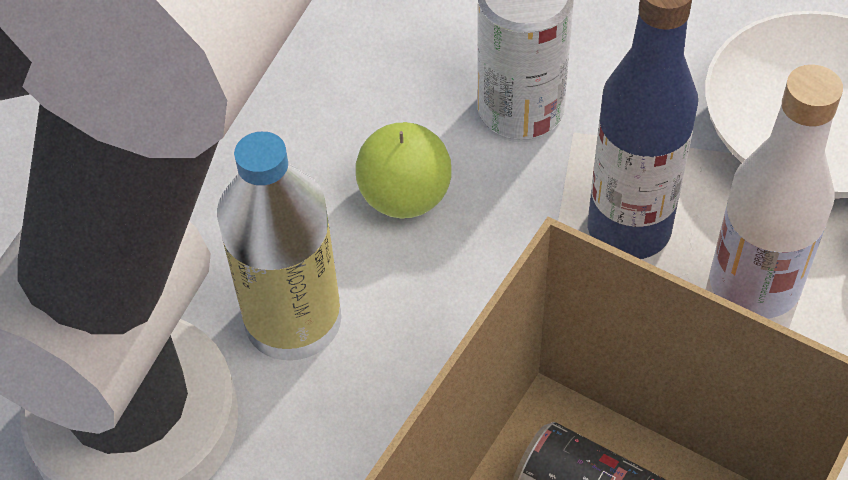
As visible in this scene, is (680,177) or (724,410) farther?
(680,177)

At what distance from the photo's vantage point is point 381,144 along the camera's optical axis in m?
0.957

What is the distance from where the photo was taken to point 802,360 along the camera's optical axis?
2.435 ft

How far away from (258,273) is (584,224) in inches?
10.20

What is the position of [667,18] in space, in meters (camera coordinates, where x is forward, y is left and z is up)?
(0.795, -0.140, 0.127)

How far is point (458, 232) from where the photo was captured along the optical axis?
38.85 inches

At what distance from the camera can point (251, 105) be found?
1061 millimetres

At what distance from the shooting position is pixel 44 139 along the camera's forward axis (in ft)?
1.949

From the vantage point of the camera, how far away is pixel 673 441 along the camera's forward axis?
884 mm

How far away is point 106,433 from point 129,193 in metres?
0.286

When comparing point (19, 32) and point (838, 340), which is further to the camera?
point (838, 340)

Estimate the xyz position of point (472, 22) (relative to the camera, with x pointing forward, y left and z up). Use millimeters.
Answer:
(1105, -39, 173)

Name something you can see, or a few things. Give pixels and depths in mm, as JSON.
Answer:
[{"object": "can", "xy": [523, 65], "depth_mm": 963}]

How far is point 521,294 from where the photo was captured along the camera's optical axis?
78.9cm

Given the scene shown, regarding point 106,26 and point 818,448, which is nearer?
point 106,26

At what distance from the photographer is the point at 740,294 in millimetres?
877

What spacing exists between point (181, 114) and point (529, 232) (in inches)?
20.70

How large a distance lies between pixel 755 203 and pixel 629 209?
124 millimetres
